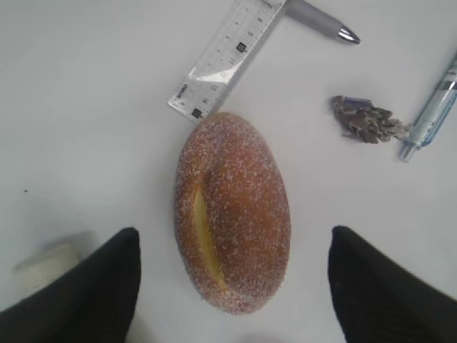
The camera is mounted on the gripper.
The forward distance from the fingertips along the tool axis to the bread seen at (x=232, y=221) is 45 mm.
